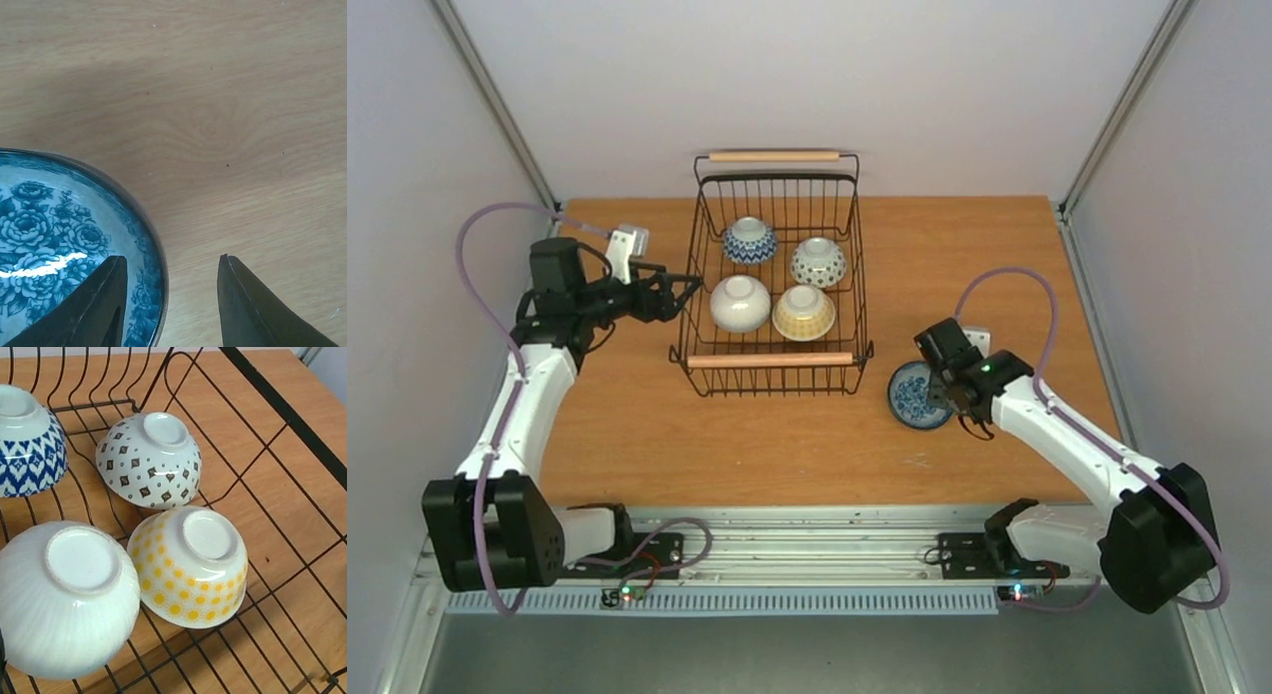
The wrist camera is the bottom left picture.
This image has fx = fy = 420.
Compare the depth of the spot at pixel (153,575) and the white bowl at pixel (62,596); which is closer to the camera?
Answer:
white bowl at pixel (62,596)
What is the depth value of the spot at pixel (86,544)? Use cm. Round it.
Answer:
29
Distance from camera: which is greater, the spot at pixel (182,662) or the spot at pixel (127,513)?
Answer:
spot at pixel (127,513)
Find which of the spot at pixel (112,672) and the spot at pixel (328,431) lies farther from the camera.
Answer:
spot at pixel (328,431)
